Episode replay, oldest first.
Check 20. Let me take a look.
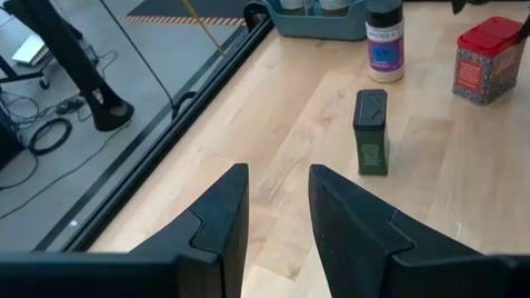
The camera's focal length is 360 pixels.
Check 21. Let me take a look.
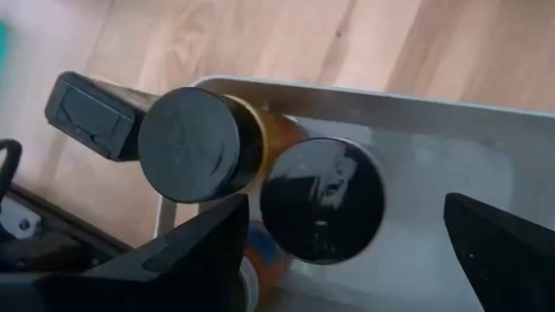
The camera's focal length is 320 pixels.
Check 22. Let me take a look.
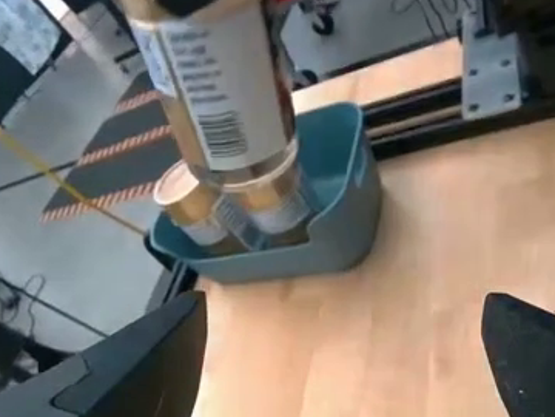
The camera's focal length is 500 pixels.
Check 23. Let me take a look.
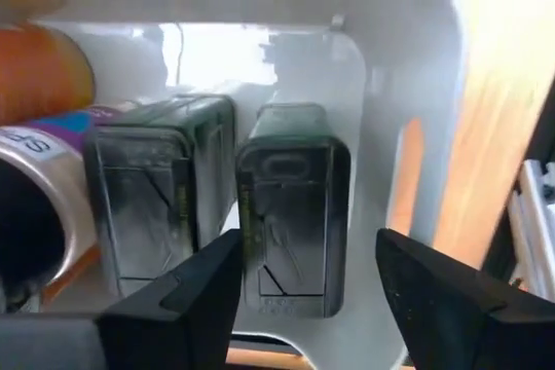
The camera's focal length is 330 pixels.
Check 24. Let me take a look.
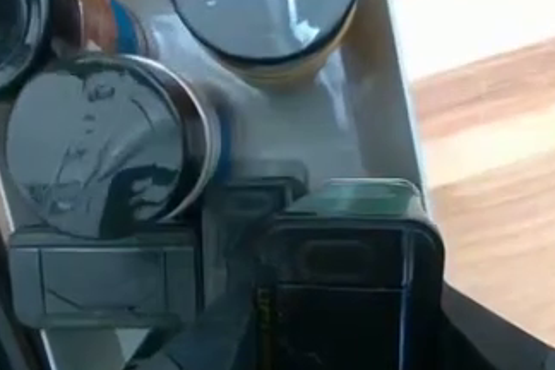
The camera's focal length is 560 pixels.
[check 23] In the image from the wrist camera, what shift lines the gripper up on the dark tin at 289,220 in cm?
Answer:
left: 0.6 centimeters, then up: 1.5 centimeters
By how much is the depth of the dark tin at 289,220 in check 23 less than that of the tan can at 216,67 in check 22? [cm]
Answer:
9.5 centimeters
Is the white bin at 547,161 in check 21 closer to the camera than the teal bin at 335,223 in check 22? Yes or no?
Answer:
yes
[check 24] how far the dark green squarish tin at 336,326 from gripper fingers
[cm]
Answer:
1.8 centimeters
